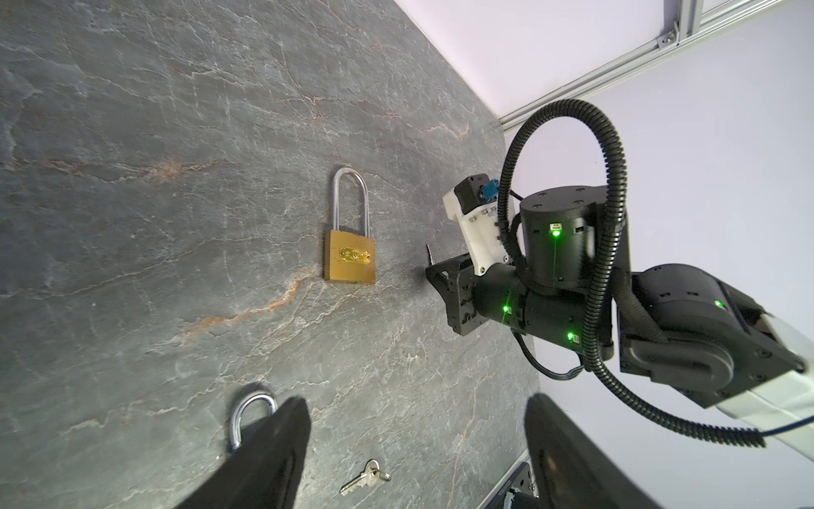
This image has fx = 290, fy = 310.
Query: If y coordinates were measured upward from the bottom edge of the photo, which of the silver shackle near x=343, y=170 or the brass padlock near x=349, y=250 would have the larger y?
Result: the silver shackle
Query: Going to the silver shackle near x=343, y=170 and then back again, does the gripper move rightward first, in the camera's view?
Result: no
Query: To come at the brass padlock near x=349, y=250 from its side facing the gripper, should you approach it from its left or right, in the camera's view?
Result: right
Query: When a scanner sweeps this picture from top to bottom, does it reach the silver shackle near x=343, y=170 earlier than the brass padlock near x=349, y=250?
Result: yes
